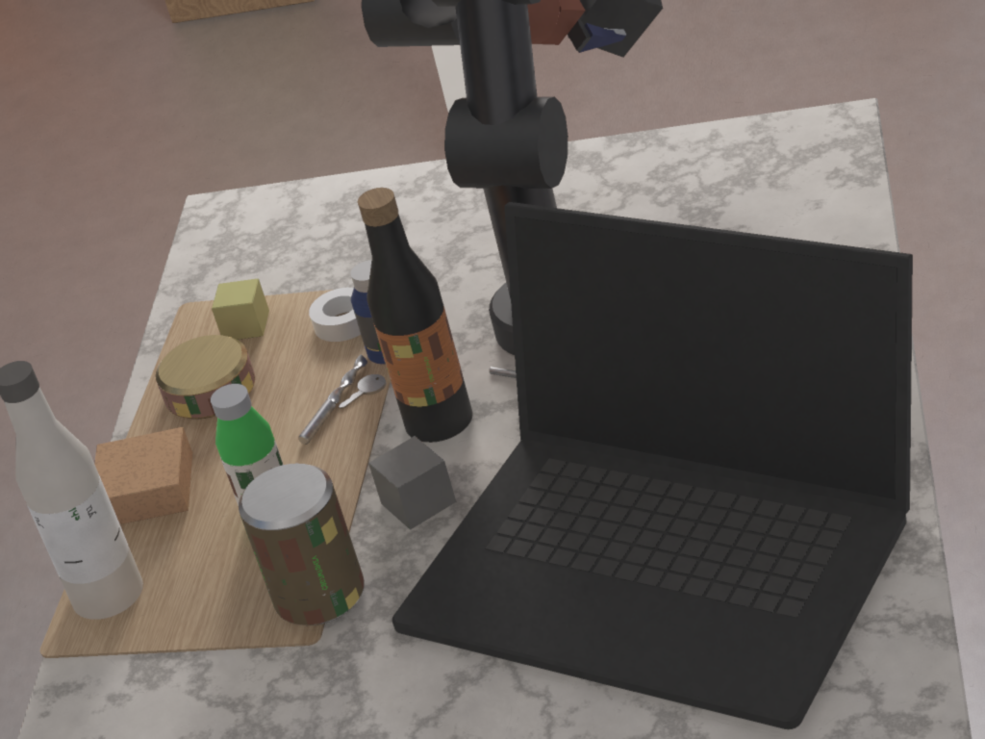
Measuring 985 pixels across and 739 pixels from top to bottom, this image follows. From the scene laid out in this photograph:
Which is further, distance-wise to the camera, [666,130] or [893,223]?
[666,130]

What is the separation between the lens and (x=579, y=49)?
2.007 m

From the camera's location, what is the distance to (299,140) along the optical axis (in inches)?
162.39

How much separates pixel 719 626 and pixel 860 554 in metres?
0.122

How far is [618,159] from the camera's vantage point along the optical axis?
212.8 centimetres

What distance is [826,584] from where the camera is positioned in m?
1.591

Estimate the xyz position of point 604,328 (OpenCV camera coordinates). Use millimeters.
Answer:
(89, -32, 1712)

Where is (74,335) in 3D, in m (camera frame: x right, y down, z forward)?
(-0.725, -0.059, 3.753)

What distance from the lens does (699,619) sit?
1.590m

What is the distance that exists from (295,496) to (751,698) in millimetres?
376

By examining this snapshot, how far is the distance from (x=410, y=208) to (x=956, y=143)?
1768 millimetres

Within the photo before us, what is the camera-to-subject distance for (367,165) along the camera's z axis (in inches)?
157.40

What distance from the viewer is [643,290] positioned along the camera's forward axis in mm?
1679

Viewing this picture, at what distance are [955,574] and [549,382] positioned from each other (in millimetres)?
1271

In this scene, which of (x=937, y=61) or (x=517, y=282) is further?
(x=937, y=61)

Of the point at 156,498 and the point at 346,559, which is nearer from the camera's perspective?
the point at 346,559

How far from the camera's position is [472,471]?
70.73 inches
